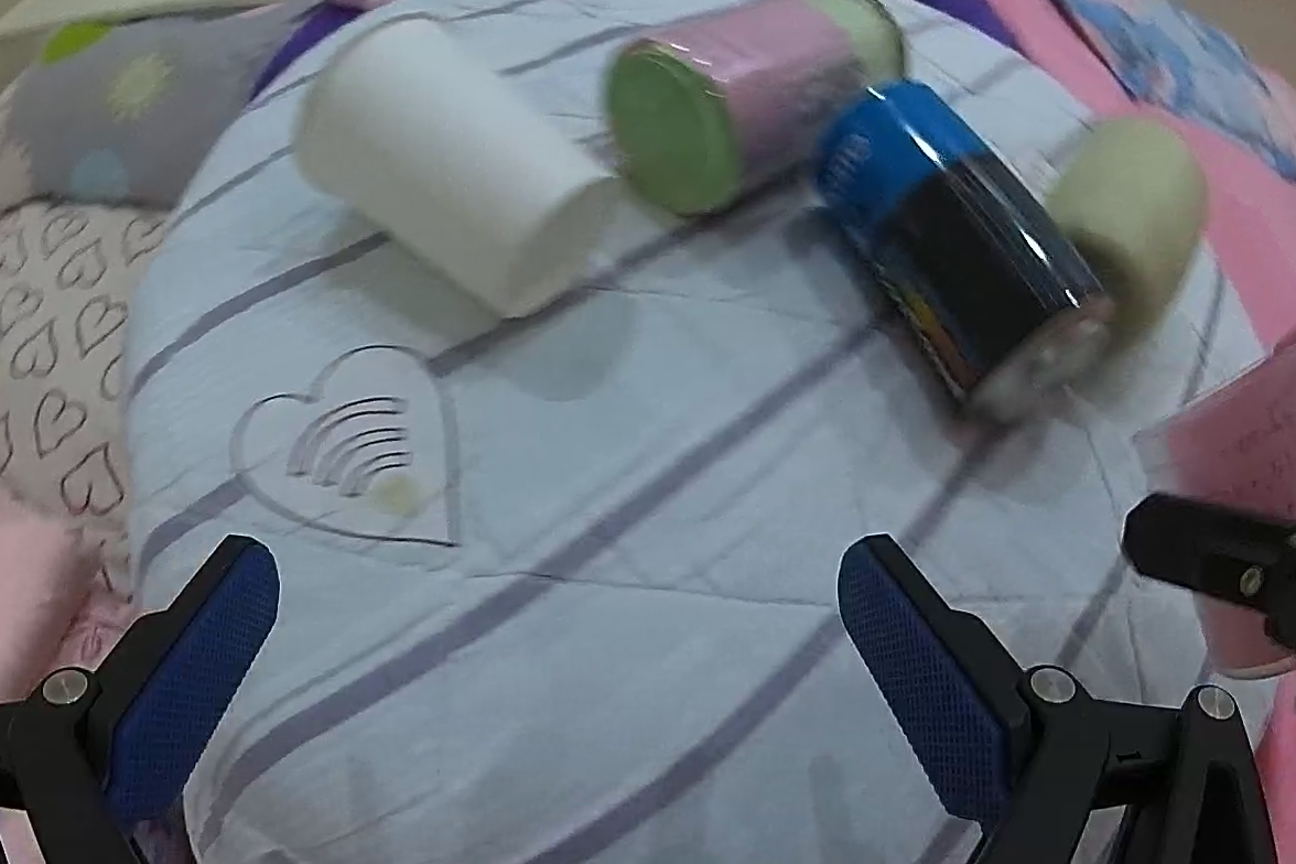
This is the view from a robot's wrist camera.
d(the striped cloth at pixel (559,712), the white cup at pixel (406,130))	158 millimetres
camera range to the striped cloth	142 millimetres
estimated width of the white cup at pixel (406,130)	57 millimetres
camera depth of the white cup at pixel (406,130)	183 millimetres
